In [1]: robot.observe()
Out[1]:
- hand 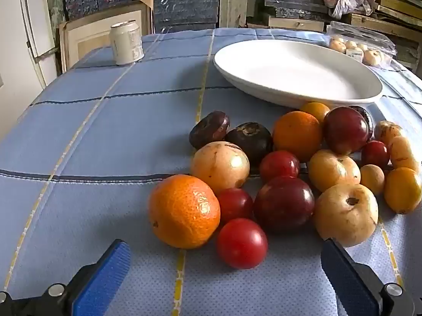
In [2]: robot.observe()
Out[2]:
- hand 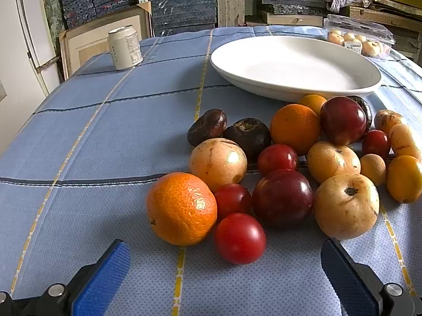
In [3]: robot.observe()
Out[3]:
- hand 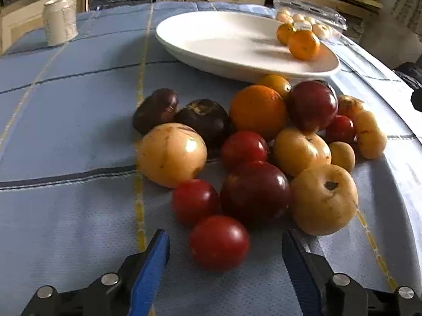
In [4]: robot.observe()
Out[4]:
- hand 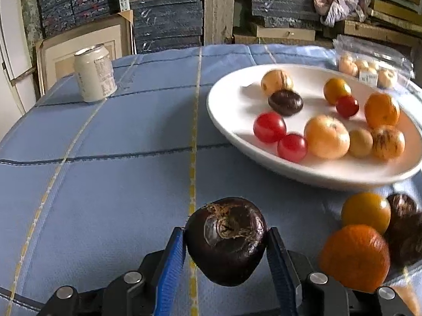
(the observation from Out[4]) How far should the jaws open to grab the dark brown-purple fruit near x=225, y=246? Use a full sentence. The dark brown-purple fruit near x=225, y=246 is roughly 0.044 metres across.
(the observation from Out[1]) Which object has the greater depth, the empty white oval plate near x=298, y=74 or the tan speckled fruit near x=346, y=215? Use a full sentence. Of the empty white oval plate near x=298, y=74 and the tan speckled fruit near x=346, y=215, the one farther from the camera is the empty white oval plate.
